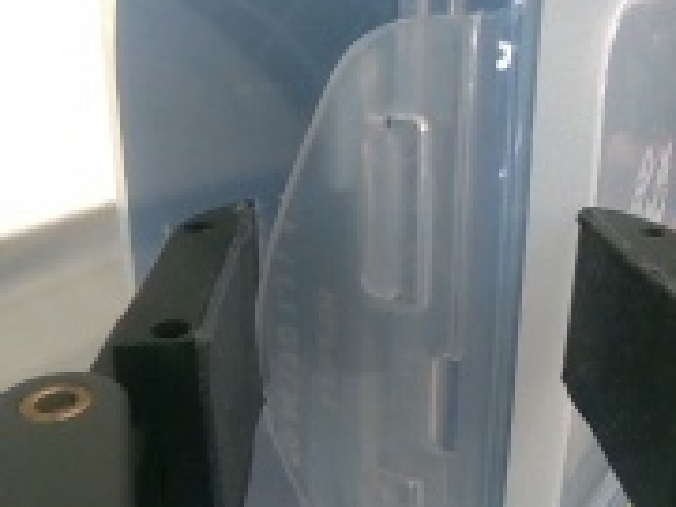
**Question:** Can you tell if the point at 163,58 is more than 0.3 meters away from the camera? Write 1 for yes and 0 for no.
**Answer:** 0

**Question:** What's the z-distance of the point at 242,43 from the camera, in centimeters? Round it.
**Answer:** I'd say 13 centimeters.

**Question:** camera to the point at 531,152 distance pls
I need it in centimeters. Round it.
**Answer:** That's 11 centimeters.

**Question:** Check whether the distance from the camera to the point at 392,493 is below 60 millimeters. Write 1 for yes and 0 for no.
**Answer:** 0

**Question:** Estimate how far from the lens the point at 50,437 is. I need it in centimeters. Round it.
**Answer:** I'd say 7 centimeters.

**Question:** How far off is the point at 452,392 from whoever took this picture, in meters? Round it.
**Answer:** Depth: 0.12 meters.

